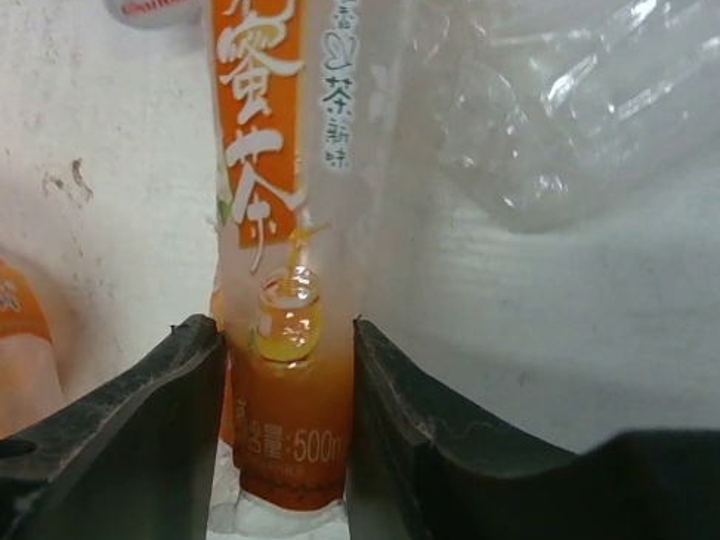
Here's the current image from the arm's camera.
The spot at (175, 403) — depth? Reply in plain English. Roughly 9.7 centimeters.
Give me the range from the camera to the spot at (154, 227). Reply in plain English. Looks like 19.8 centimeters.
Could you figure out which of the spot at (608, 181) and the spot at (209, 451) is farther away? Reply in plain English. The spot at (608, 181) is the more distant one.
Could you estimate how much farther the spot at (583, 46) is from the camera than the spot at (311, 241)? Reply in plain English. By about 4.6 centimeters.
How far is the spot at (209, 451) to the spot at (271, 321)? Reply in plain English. That's roughly 3.2 centimeters.
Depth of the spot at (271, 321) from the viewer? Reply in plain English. Depth: 11.7 centimeters.
